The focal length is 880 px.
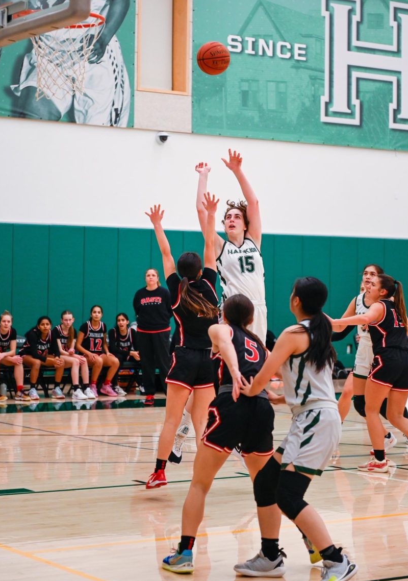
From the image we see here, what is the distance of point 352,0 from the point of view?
719 inches

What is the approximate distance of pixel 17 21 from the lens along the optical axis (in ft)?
20.8

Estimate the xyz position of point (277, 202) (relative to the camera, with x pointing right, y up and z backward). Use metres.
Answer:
(1.47, 1.75, -17.58)

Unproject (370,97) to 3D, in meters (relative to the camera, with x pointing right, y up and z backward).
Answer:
(3.46, 4.01, -18.38)

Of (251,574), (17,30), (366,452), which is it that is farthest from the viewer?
(366,452)

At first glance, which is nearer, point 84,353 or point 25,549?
point 25,549

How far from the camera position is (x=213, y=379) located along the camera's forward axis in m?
6.80

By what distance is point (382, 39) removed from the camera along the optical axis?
18435 millimetres

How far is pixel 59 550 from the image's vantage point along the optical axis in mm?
5039

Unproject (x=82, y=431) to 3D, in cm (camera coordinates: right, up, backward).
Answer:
(-140, -162, -1019)

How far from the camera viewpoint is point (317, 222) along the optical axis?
1797cm

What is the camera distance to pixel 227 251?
7.07m

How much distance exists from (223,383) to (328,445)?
2.34 ft

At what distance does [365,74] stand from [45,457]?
41.3ft

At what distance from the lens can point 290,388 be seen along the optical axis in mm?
4513

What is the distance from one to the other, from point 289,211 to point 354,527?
40.6 ft

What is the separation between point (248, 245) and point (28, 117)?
9.20 meters

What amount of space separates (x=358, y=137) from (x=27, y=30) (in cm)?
1296

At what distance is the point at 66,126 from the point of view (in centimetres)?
1559

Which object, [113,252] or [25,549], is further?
[113,252]

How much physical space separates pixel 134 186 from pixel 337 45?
5.35 meters

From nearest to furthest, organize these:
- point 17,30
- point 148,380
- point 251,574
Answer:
point 251,574, point 17,30, point 148,380

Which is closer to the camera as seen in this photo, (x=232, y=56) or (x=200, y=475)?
(x=200, y=475)
